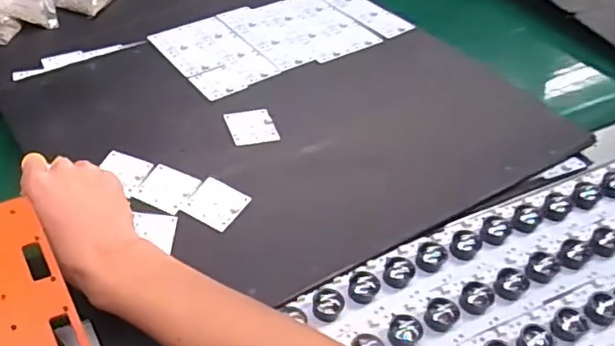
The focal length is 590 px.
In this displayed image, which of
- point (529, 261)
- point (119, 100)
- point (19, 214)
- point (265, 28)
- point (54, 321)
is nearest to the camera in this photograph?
point (54, 321)

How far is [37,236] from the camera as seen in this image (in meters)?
0.382

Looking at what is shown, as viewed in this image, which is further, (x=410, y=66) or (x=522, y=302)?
(x=410, y=66)

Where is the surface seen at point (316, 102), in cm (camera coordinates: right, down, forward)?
(0.5, -7.2, 62.7)

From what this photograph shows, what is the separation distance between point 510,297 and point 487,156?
165mm

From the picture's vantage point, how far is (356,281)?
472 mm

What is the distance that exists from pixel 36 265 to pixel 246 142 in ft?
0.823

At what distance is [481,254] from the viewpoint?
0.525 metres

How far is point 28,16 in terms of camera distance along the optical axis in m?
0.665

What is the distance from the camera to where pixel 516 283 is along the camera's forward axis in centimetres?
49.1

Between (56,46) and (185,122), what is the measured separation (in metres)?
0.221

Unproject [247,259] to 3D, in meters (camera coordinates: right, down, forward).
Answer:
(-0.050, 0.070, 0.473)

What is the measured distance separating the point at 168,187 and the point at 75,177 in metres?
0.108

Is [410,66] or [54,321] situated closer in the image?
[54,321]

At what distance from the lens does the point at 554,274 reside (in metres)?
0.505

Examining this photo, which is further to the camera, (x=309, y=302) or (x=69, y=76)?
(x=69, y=76)

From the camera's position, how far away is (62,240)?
384 millimetres

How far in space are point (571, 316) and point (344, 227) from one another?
171mm

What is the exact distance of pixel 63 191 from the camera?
40.3cm

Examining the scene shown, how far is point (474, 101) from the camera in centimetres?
66.5

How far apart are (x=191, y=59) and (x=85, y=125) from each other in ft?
0.497

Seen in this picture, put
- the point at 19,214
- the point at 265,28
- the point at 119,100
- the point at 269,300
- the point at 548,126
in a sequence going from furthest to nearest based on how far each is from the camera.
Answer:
the point at 265,28
the point at 548,126
the point at 119,100
the point at 269,300
the point at 19,214

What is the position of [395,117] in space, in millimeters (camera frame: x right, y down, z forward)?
(83, -55, 633)
